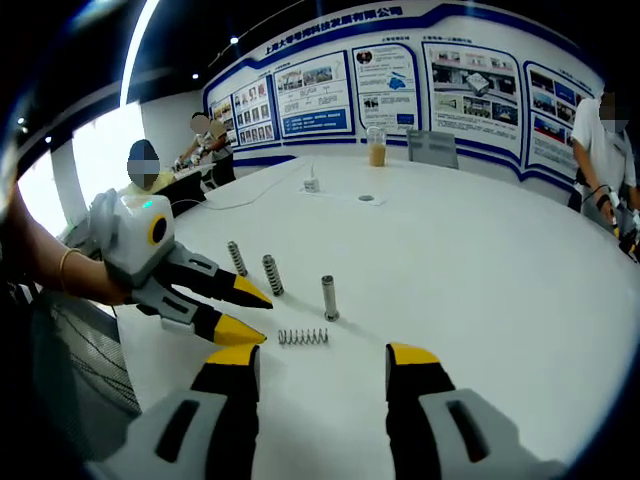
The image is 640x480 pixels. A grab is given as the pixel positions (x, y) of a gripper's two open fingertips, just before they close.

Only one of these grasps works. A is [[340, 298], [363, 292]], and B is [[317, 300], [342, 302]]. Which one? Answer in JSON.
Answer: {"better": "B", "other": "finger_hits_object"}

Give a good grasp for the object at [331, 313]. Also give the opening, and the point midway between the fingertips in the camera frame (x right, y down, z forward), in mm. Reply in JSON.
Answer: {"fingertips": [[320, 307], [339, 295]], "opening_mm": 25, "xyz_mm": [7, 56, 213]}

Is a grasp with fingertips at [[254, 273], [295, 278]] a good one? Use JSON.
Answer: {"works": true}

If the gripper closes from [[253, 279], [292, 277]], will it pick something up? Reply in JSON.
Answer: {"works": true}

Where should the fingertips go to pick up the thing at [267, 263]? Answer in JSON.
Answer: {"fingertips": [[268, 291], [279, 264]]}

